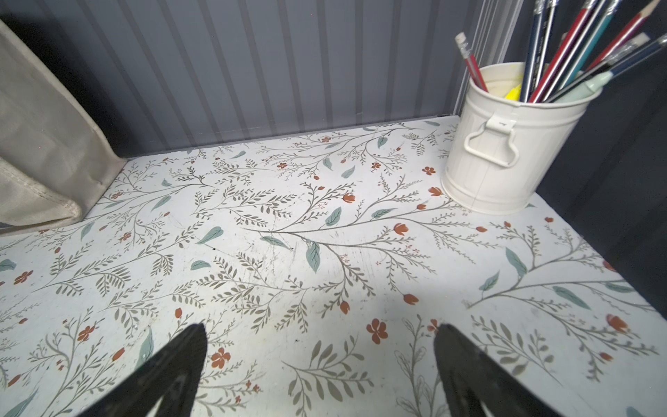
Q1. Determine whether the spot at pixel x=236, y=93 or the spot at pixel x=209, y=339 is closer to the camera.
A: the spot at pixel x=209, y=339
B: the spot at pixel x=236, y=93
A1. A

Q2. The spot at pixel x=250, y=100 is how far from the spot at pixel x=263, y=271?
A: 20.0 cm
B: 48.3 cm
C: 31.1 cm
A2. C

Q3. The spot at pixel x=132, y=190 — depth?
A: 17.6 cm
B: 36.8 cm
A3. B

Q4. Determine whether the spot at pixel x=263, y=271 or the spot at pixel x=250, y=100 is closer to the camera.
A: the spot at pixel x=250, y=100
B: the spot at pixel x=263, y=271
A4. B

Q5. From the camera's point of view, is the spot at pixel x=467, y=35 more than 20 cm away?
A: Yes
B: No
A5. A

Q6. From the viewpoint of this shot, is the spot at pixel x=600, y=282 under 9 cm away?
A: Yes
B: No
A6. B

